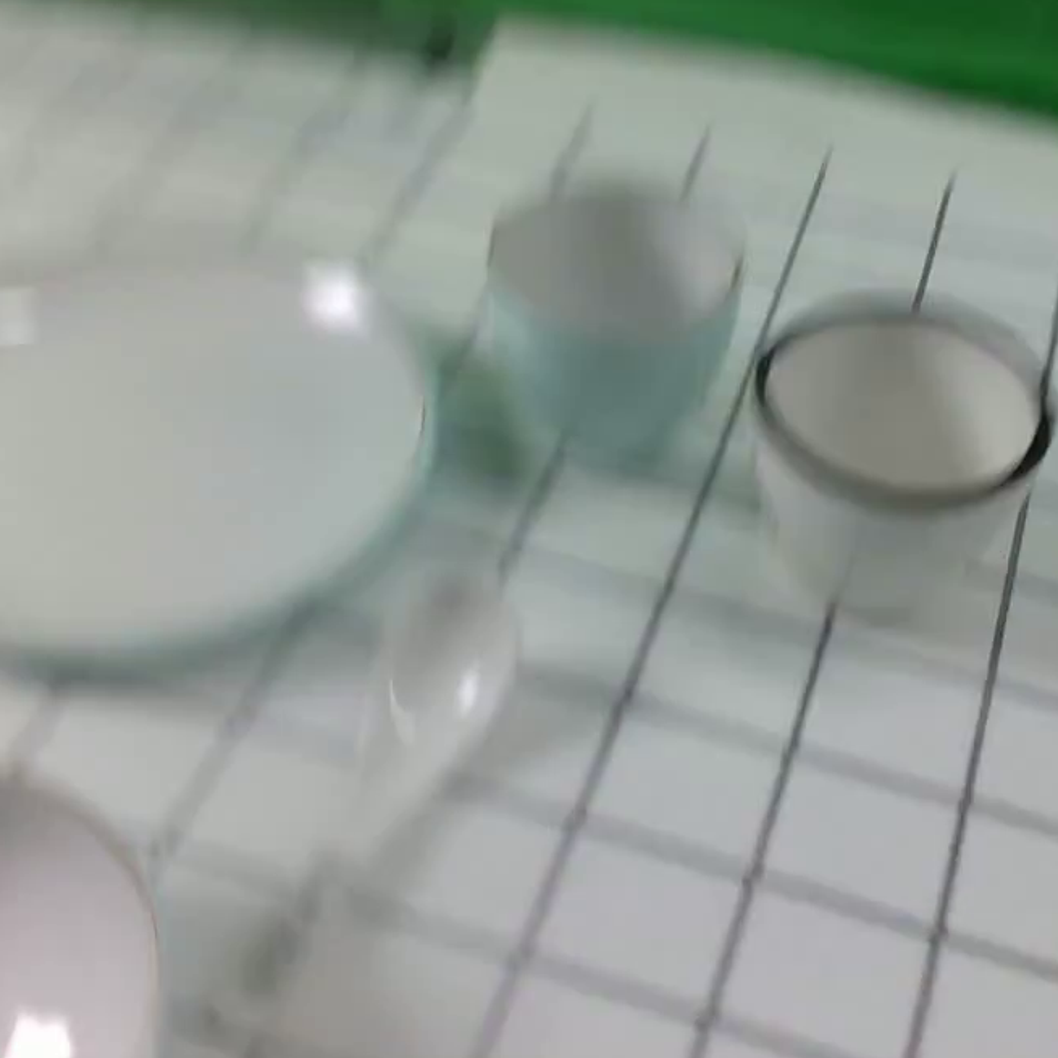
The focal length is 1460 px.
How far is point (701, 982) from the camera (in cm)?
35.5
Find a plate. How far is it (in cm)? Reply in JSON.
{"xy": [117, 453], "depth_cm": 44.2}
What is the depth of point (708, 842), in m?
0.377
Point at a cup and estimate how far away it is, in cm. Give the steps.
Pixel: (612, 259)
Edges: (580, 458), (630, 183)
Apparent span = √((630 − 580)² + (458 − 183)²) = 280 px
Physical span ≈ 8.6 cm
Distance = focal length × physical span / apparent span = 1460 × 8.6 / 280 = 44.8 cm
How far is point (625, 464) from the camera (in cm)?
45.8
